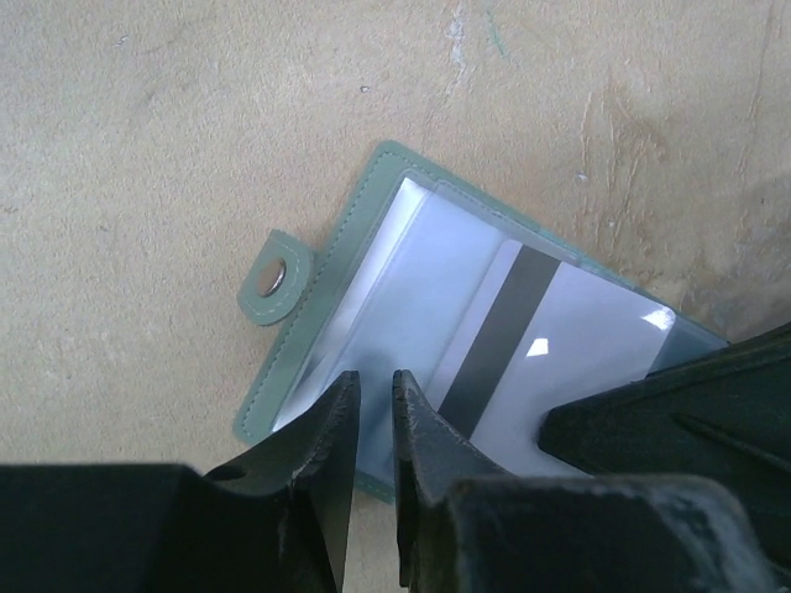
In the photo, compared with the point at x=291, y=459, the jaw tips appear higher.
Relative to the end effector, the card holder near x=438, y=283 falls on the right.
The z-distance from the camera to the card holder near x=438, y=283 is 15 cm.
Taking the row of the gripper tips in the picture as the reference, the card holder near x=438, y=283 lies above it.
